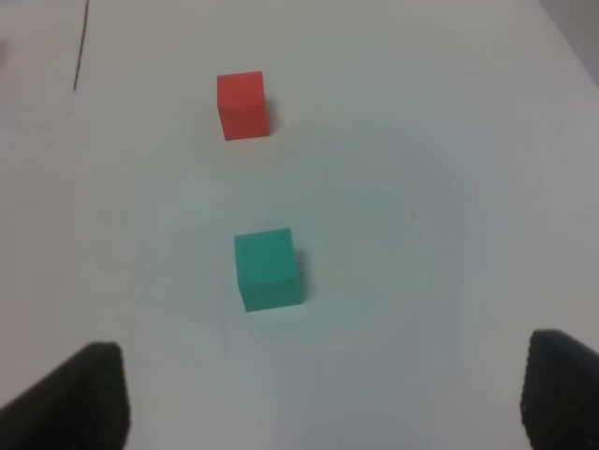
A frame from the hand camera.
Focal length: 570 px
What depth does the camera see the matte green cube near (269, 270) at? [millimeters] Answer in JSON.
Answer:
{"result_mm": 380}
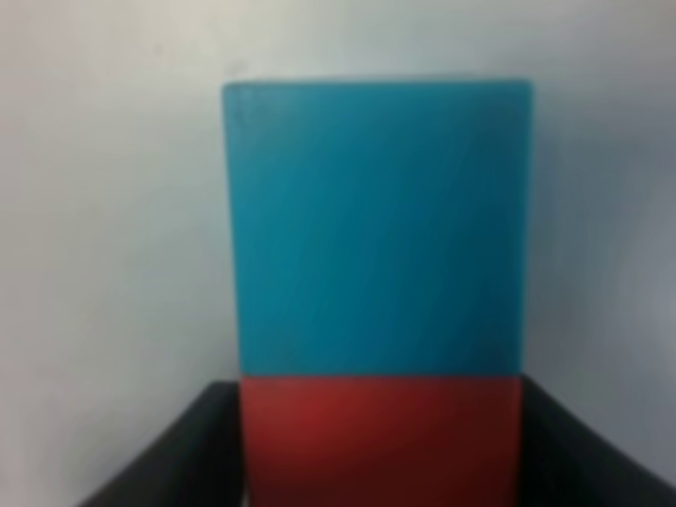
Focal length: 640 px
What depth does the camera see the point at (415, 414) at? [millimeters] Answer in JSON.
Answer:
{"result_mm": 100}
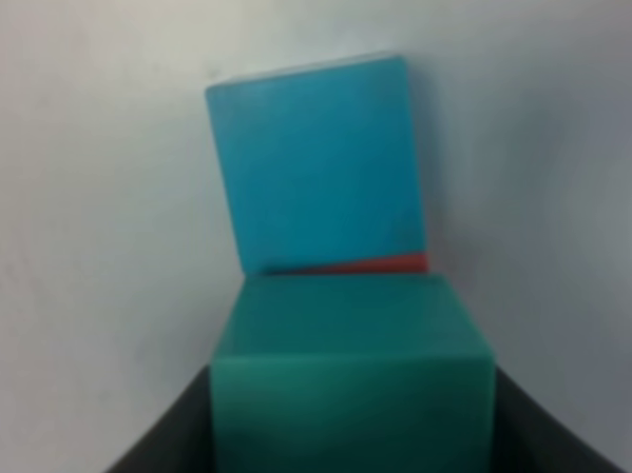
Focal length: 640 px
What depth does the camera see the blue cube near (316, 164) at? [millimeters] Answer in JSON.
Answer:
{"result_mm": 144}
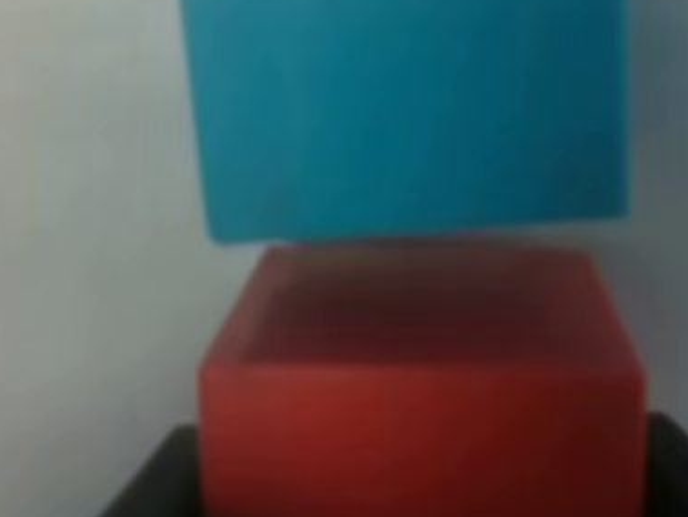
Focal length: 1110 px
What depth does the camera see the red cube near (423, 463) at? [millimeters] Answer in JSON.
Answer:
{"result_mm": 110}
